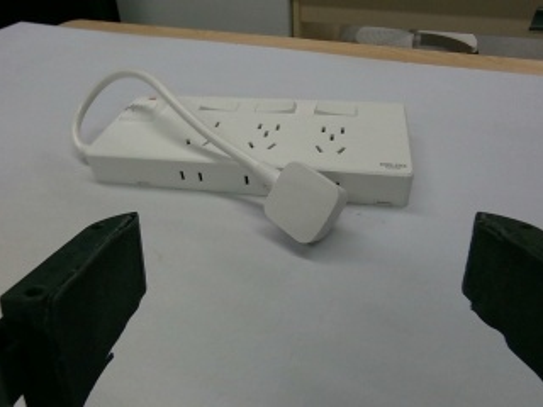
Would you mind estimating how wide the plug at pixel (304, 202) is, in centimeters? 3.7 centimetres
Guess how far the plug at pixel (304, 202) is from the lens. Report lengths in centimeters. 19.2 centimetres
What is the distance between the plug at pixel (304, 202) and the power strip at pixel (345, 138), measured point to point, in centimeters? 6.9 centimetres
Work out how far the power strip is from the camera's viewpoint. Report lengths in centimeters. 23.8 centimetres
